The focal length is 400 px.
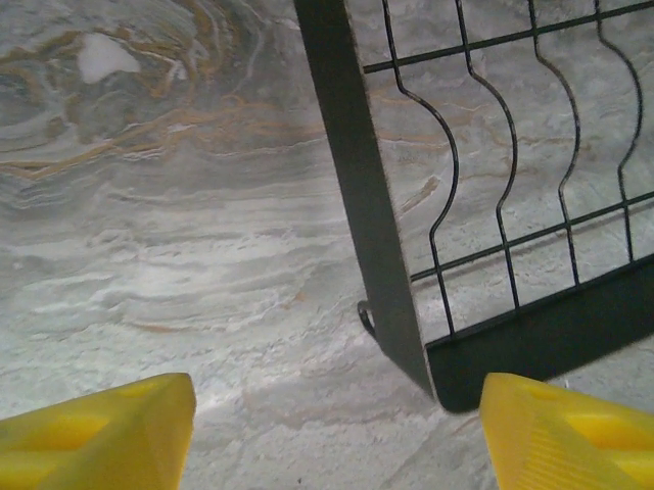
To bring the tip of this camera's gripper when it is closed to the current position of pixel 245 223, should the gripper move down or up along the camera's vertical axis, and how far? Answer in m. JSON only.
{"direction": "up", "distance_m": 0.045}

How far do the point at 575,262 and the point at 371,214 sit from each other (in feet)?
0.505

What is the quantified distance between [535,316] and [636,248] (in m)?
0.092

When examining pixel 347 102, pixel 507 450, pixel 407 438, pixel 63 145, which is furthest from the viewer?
pixel 407 438

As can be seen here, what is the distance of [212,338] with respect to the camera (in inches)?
7.16

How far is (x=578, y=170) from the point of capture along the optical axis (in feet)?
0.724

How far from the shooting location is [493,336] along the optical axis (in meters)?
0.195

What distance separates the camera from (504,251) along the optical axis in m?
0.215

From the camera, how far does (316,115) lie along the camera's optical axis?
0.181 metres

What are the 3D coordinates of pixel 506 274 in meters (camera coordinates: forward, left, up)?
(0.217, -0.095, -0.015)

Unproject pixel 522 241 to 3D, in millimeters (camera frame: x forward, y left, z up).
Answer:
(217, -104, 2)

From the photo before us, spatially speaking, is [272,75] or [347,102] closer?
[347,102]

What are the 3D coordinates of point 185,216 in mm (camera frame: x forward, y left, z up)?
(173, 63, 12)

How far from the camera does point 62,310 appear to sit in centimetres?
16.5

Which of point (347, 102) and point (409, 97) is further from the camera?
point (409, 97)

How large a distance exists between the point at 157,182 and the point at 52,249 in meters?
0.050

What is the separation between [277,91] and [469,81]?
9.6cm

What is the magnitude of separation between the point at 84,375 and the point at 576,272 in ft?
0.845

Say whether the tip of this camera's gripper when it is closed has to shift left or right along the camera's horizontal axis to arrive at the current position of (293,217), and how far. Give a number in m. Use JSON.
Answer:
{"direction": "left", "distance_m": 0.019}

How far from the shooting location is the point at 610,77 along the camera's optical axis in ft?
0.716

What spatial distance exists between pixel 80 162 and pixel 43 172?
1.4 cm

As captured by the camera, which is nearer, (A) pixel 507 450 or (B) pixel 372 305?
(A) pixel 507 450

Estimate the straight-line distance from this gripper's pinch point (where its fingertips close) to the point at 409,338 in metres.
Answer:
0.048

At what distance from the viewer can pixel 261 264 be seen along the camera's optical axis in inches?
7.22

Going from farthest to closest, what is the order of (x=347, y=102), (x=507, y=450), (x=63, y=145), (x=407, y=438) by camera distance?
(x=407, y=438)
(x=63, y=145)
(x=347, y=102)
(x=507, y=450)

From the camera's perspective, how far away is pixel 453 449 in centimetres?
22.3

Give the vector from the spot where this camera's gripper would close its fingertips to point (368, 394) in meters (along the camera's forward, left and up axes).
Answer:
(0.113, -0.017, -0.041)
